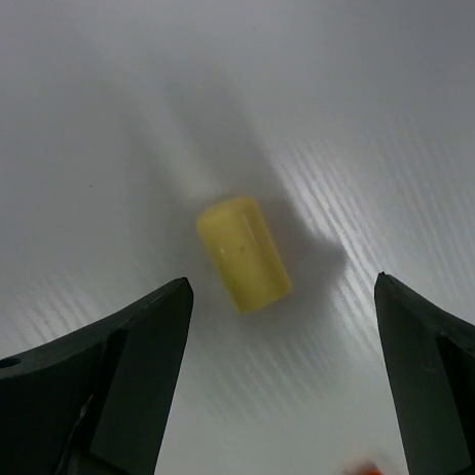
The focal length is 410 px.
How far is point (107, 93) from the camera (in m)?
0.145
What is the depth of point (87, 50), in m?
0.142
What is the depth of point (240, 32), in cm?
15.0
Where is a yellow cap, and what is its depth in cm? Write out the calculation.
Pixel: (234, 232)
Edge pixels: (221, 203), (268, 304)
Span in pixels = √((268 - 221)² + (304 - 203)²) = 111 px
Real span ≈ 4.1 cm
Distance = focal length × real span / span in pixels = 410 × 4.1 / 111 = 15.1 cm
